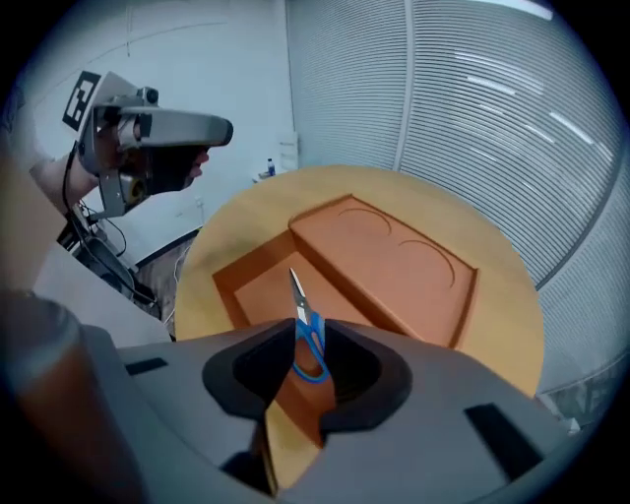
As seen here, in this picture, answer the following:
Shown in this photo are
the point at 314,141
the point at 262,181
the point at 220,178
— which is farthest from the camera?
the point at 220,178

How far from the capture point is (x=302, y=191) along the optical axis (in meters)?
0.463

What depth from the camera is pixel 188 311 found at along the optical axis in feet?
0.613

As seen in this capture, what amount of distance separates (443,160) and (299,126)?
4.224 feet

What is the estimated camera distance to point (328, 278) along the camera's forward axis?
0.690ft

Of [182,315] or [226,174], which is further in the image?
[226,174]

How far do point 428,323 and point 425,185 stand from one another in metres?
0.699

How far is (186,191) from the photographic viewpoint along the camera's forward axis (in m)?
1.194

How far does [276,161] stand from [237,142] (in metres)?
0.514

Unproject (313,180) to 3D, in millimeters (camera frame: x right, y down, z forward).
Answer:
(-6, -257, 533)

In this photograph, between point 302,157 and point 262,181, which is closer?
point 262,181

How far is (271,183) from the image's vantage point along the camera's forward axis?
530mm

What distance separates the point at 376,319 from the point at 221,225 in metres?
0.390

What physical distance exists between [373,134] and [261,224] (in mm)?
953

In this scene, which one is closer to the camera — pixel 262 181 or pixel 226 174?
pixel 262 181

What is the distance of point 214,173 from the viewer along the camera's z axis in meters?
1.288

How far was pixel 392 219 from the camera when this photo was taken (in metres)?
0.222

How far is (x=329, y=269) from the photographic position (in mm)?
183

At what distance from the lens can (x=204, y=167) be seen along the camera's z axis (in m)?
1.191

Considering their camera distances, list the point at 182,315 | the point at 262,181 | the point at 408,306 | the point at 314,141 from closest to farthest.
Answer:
1. the point at 408,306
2. the point at 182,315
3. the point at 262,181
4. the point at 314,141

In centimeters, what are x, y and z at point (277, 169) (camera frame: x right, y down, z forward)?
(-46.6, -96.6, 166.7)

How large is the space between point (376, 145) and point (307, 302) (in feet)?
3.434

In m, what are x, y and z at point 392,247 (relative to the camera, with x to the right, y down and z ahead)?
(0.100, -0.001, 0.180)
